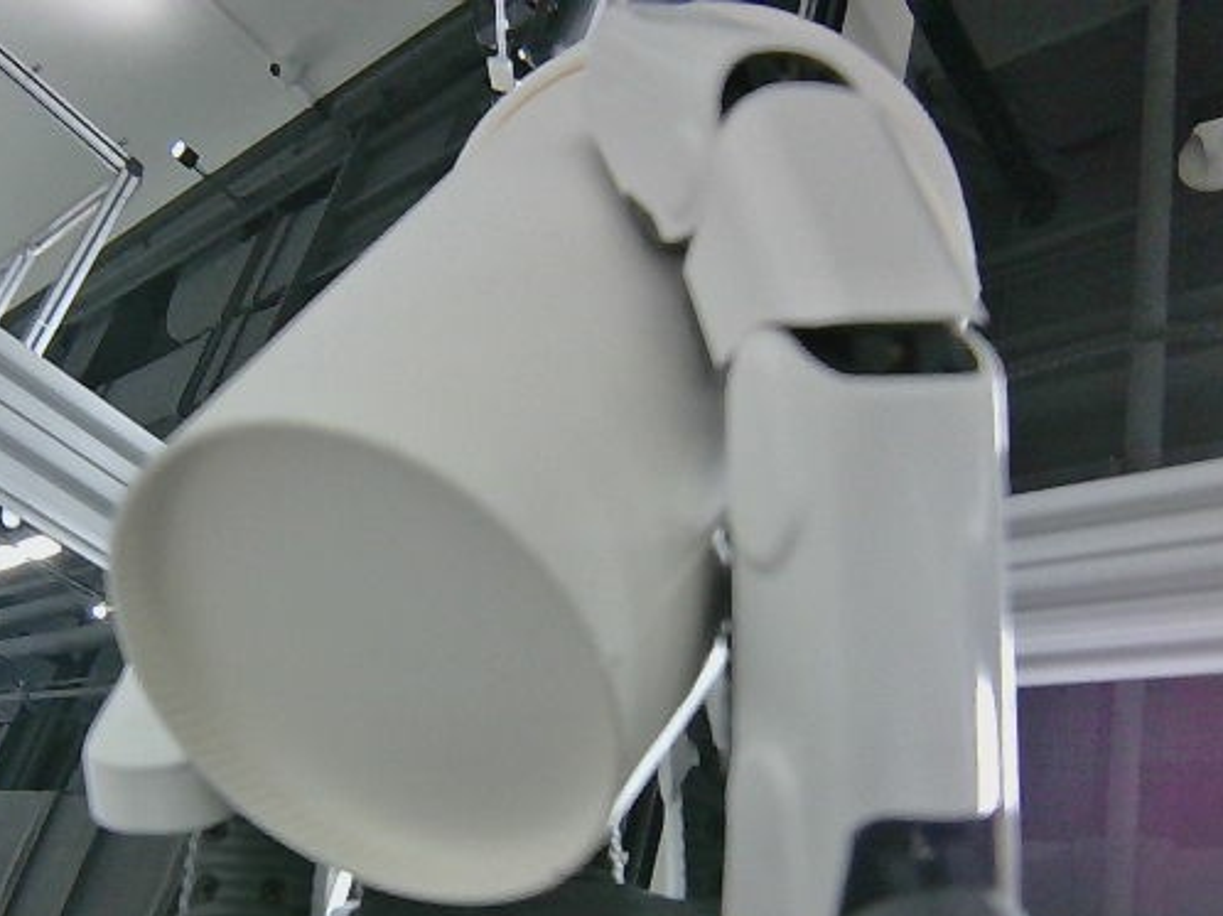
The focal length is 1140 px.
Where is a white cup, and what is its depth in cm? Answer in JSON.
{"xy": [411, 566], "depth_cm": 9.7}
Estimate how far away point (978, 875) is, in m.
0.09
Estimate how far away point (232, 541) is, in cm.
10.4
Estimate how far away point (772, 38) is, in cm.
11.4
